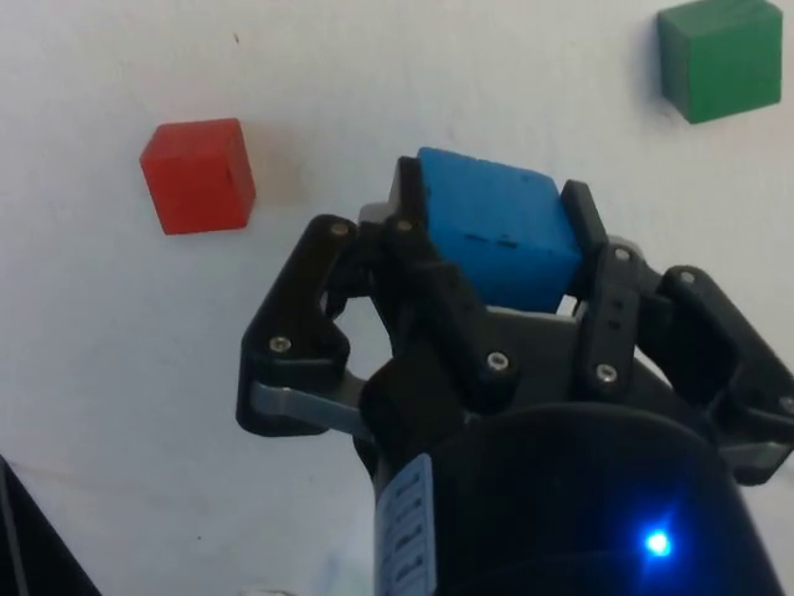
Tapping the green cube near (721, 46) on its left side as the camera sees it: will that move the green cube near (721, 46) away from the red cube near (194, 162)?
yes

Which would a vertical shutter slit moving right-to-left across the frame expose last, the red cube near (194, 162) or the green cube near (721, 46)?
the red cube

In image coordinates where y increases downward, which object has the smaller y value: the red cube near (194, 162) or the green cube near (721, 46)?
the green cube

